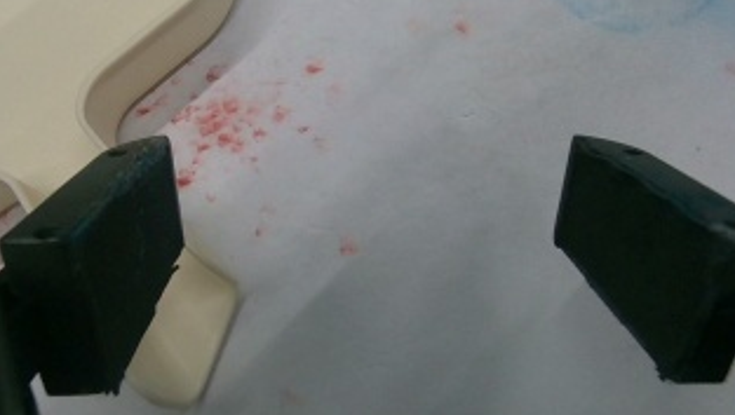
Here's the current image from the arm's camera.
**What's the depth of the white table @ (456, 305) in this frame? Tell me briefly. Write 'unknown' for anything that's not in the picture.**
The camera is 12.1 centimeters from the white table @ (456, 305).

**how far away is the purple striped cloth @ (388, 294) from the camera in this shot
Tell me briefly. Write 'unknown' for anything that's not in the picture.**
unknown

**how far away is the cream dustpan from the camera in this shot
Tell me briefly. Write 'unknown' for anything that's not in the picture.**
Looks like 16.5 centimeters.

